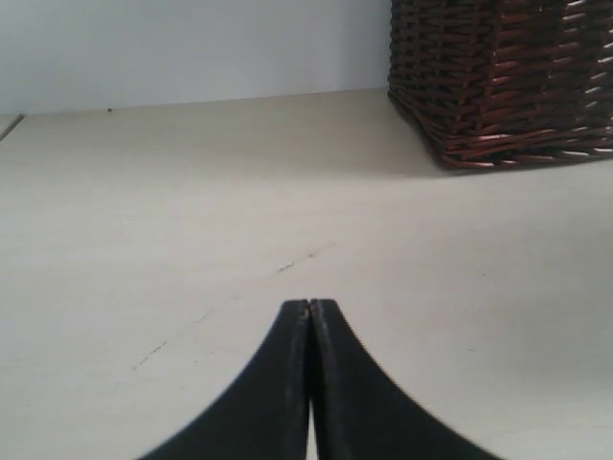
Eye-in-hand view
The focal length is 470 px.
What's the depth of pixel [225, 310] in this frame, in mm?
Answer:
approx. 340 mm
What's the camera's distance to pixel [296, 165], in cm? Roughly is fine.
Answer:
approx. 51 cm
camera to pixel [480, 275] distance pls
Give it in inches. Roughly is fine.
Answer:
approx. 14 in
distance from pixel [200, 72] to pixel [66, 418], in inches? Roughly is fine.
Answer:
approx. 19 in
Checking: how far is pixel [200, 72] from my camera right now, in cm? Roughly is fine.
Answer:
approx. 64 cm
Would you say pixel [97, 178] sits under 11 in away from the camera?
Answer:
no
